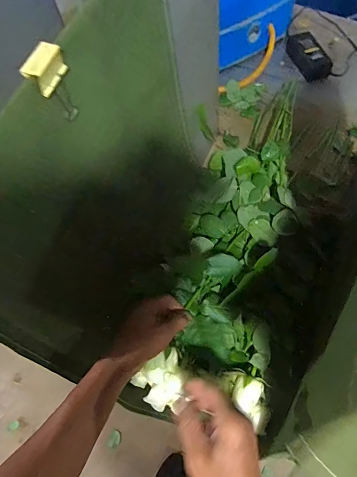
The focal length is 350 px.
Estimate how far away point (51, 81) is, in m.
0.28
